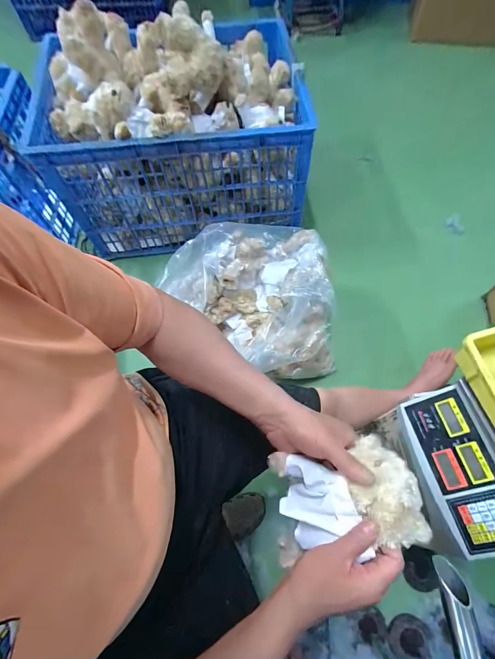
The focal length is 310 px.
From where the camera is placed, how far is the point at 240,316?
1.023 meters

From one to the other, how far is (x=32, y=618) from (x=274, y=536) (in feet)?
2.400

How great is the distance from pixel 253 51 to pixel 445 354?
4.053 feet

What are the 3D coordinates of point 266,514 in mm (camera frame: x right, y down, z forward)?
(55, 524, 809)

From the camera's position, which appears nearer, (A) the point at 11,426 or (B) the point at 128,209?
(A) the point at 11,426

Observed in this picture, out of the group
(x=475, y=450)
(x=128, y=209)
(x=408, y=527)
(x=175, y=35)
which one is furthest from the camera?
(x=128, y=209)

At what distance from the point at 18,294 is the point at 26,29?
93.47 inches

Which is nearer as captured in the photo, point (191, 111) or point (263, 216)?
point (191, 111)

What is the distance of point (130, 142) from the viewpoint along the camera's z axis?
38.25 inches

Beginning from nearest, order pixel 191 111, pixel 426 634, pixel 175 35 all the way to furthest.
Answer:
pixel 426 634 → pixel 175 35 → pixel 191 111

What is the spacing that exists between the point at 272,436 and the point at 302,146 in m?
0.948

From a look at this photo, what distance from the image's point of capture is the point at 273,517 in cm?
80.1

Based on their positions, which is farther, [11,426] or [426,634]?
[426,634]

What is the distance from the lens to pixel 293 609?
0.866 feet

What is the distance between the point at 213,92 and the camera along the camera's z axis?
108.6cm

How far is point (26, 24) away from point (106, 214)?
143.6 cm

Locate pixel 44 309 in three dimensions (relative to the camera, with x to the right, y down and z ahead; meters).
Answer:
(-0.155, -0.012, 0.257)

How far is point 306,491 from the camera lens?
365 millimetres

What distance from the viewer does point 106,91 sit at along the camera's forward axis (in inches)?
37.36

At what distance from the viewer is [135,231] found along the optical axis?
124.2 cm

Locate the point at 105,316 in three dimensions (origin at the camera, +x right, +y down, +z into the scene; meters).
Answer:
(-0.142, -0.009, 0.333)

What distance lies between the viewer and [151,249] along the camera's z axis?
4.362ft

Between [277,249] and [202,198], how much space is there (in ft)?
1.156
